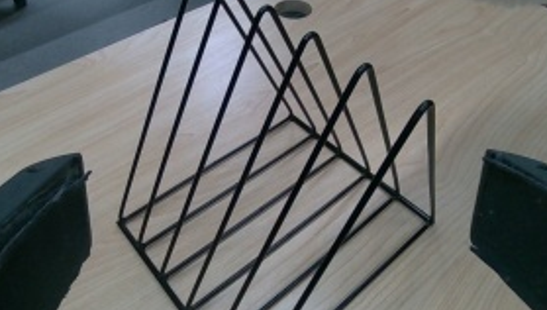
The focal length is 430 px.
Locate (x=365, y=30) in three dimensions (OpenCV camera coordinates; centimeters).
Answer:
(11.0, -15.1, 52.3)

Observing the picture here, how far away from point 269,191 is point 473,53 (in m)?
0.31

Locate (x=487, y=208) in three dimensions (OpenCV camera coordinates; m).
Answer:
(0.044, 0.011, 0.093)

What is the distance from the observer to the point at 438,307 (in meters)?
0.30

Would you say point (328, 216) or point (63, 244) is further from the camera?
point (328, 216)

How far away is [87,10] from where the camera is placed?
5.200ft

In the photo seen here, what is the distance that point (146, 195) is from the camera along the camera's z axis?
0.35 meters

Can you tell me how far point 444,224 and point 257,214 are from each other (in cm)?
14.5

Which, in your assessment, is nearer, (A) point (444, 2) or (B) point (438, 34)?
(B) point (438, 34)

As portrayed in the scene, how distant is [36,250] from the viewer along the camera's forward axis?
0.07 metres

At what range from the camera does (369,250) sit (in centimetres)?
32.6

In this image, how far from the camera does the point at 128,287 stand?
295mm

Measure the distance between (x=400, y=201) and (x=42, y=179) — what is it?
0.32m

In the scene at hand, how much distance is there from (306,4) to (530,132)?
299mm

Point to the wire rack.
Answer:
[281,193]

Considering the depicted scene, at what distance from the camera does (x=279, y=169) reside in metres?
0.37

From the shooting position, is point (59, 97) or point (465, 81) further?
point (465, 81)

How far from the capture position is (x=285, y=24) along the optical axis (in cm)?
52.8
